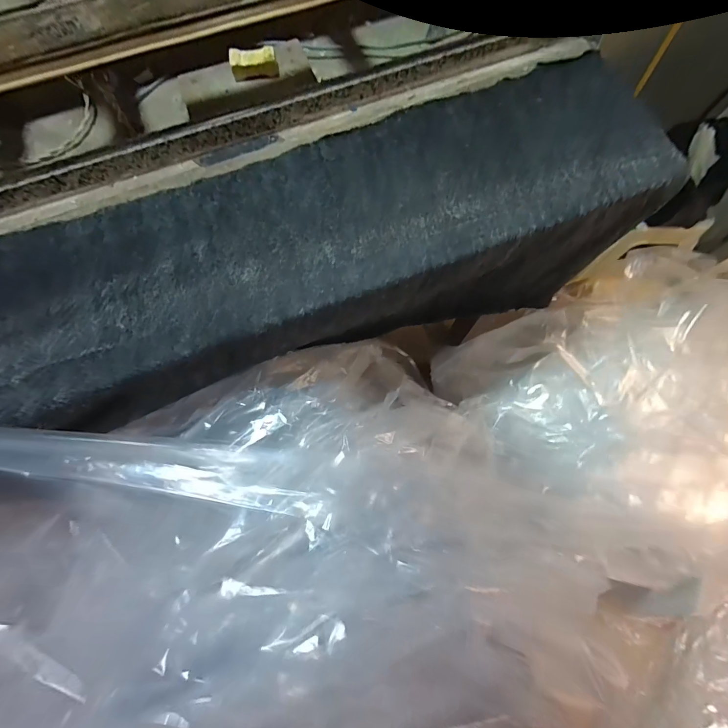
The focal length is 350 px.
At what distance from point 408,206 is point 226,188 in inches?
7.81

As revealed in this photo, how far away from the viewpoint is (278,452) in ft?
1.27

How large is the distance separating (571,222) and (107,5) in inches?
17.90

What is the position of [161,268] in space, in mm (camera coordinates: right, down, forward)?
(-204, -96, 353)

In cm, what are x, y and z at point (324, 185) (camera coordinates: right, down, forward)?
(-4.2, -19.1, 37.5)

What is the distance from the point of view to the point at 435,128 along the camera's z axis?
0.39m

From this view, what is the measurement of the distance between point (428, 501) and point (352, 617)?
0.15 metres

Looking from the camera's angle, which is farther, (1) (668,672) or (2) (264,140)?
(1) (668,672)

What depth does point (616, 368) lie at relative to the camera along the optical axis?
26.66 inches

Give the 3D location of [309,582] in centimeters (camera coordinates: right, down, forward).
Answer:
(-5.1, 20.3, 32.6)

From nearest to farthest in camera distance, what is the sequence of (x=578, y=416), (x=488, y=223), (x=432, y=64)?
(x=488, y=223)
(x=432, y=64)
(x=578, y=416)

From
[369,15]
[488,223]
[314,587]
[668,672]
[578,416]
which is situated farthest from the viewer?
[668,672]

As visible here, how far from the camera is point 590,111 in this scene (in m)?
0.40

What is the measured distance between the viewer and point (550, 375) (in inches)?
27.20

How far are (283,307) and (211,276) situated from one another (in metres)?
0.08

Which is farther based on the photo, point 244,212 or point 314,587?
point 244,212

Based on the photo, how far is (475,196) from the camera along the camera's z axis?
371 millimetres

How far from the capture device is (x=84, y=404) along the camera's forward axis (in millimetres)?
326

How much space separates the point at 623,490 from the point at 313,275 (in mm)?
648

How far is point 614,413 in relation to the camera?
0.65 m

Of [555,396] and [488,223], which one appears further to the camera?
[555,396]

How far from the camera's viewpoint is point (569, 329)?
0.68 m

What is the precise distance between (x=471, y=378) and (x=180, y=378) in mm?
596
